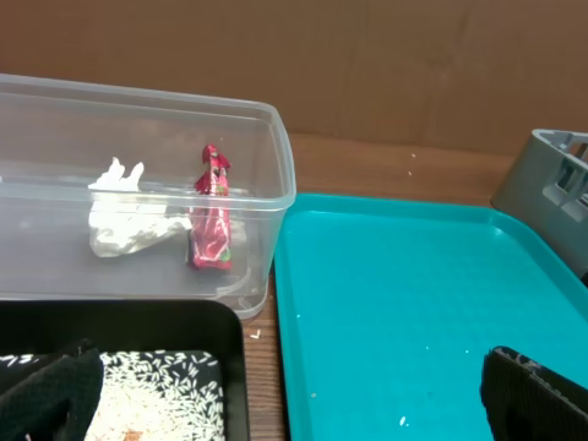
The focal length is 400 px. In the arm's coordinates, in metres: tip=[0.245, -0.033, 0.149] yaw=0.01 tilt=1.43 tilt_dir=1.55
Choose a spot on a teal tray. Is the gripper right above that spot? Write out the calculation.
Teal tray: pixel (419, 283)
Going straight down, the gripper lands: below the image
Offset right in the image ≈ 0.145 m
Offset up in the image ≈ 0.213 m
Image right, in the arm's axes = (cos(yaw), sin(yaw)) = (cos(0.01), sin(0.01)) = (1.000, 0.010)
Image up, in the arm's axes = (-sin(yaw), cos(yaw)) = (-0.010, 1.000)
Move = offset right × image right + offset up × image up = 0.145 × (1.000, 0.010) + 0.213 × (-0.010, 1.000) = (0.143, 0.214) m
New position = tip + move = (0.245, -0.033) + (0.143, 0.214) = (0.388, 0.181) m
Length of the move = √(0.143² + 0.214²) = 0.257 m
Lined up (within 0.02 m)? 0.257 ≥ 0.02, so no
